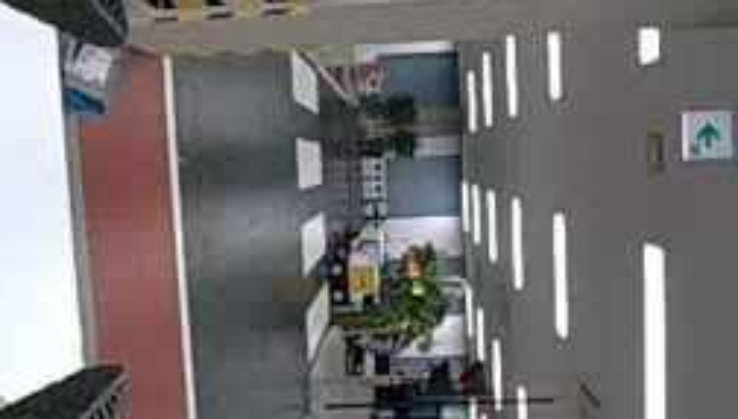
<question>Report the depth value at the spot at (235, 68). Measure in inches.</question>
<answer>The depth is 172.7 inches.</answer>
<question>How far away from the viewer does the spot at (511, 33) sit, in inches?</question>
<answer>106.2 inches or so.</answer>
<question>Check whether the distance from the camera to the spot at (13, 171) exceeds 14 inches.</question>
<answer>yes</answer>
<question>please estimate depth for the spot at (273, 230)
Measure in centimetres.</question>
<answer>Looks like 539.8 centimetres.</answer>
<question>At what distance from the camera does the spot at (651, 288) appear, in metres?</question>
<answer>I'd estimate 4.089 metres.</answer>
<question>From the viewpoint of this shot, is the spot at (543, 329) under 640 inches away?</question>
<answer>yes</answer>
